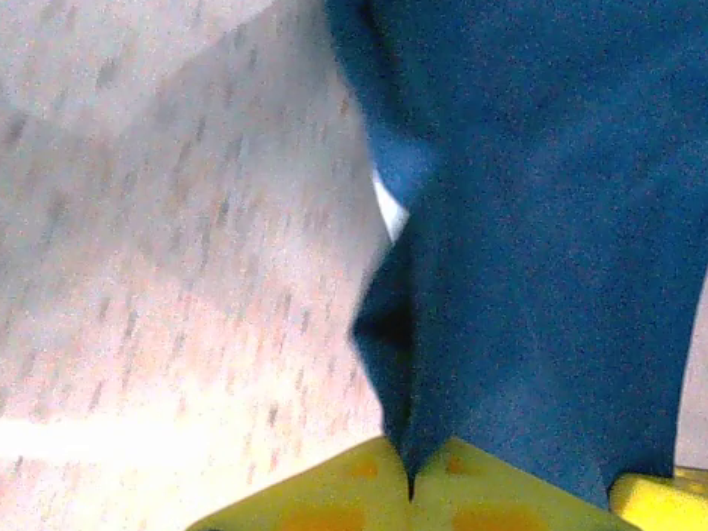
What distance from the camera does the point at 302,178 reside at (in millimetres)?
144

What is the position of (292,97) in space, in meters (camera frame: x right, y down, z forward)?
(-0.014, -0.038, 0.135)

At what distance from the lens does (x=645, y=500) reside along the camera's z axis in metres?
0.211

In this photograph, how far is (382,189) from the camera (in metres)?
0.160

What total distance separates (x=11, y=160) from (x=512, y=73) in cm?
13.1

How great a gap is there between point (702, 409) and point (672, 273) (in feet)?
0.799

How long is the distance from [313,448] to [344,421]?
13 mm

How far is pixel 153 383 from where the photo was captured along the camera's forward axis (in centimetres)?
14.0

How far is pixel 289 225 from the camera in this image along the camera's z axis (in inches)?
5.77

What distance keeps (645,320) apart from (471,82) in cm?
13.9

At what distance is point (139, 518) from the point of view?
15.1 centimetres

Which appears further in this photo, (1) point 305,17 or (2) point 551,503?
(1) point 305,17

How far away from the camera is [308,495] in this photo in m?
0.073

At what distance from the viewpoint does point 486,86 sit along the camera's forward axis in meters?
0.166

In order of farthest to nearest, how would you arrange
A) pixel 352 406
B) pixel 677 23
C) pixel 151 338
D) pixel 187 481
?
pixel 677 23
pixel 352 406
pixel 187 481
pixel 151 338

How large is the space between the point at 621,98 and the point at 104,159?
0.563 feet

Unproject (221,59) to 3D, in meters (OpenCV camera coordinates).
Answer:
(-0.027, -0.042, 0.122)

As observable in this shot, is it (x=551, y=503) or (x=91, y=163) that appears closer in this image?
(x=551, y=503)

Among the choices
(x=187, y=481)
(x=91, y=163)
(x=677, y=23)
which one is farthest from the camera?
(x=677, y=23)

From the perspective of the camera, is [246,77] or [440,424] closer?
[440,424]

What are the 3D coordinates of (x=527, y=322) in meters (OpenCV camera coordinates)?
(0.058, 0.019, 0.191)

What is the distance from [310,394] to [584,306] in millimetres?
110

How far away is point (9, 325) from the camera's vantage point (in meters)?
0.117
